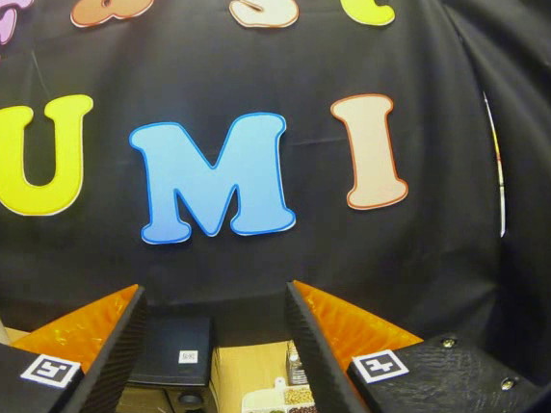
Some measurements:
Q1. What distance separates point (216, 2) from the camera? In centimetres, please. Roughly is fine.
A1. 63

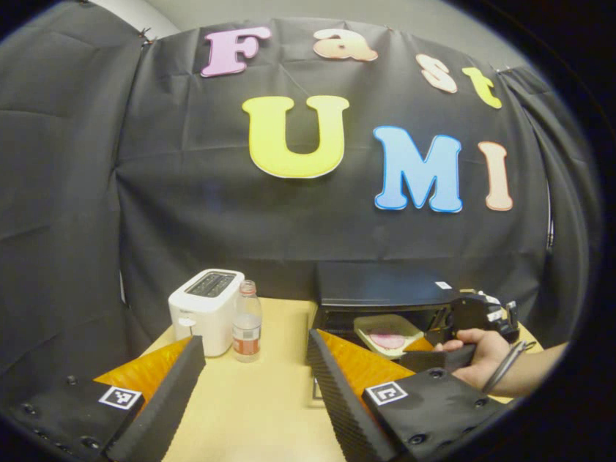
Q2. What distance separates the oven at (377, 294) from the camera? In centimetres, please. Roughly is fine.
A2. 47

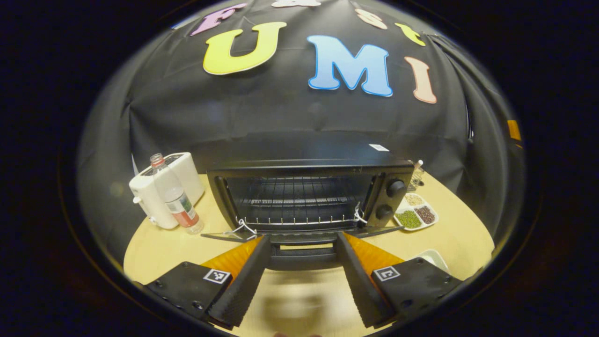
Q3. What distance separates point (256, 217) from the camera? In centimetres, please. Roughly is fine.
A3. 34

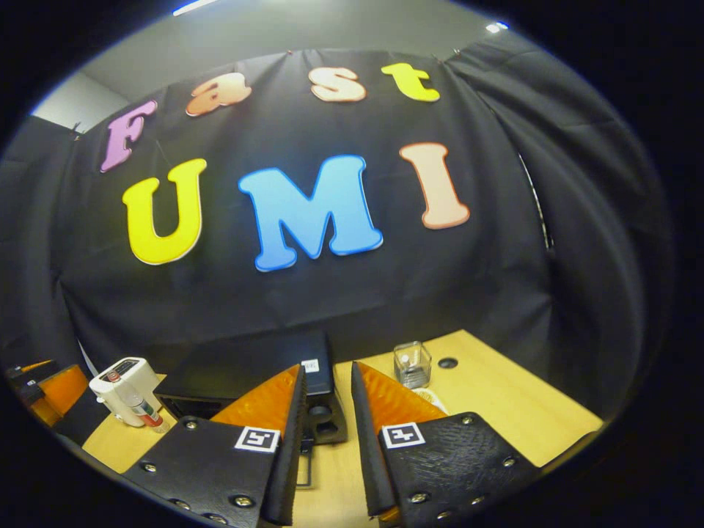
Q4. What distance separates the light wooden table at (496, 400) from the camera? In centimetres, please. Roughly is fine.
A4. 34

